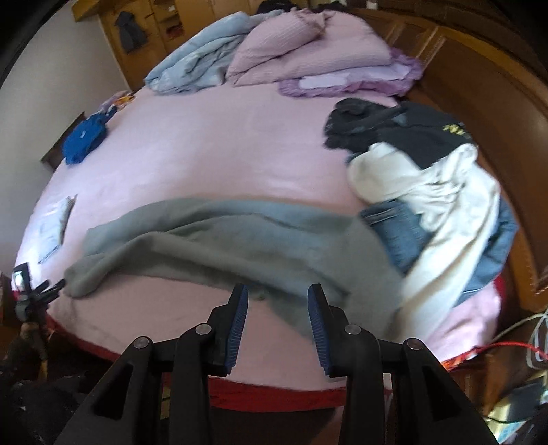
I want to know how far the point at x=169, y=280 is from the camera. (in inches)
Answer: Around 11.3 in.
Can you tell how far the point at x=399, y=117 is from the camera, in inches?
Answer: It's 10.9 in away.
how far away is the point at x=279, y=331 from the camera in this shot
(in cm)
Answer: 24.1 cm from the camera.
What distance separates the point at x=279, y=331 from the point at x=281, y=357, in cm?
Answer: Around 3.5 cm, point to point.
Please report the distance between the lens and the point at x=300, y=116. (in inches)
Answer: Depth: 17.3 in.
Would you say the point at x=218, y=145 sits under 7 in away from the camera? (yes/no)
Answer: No
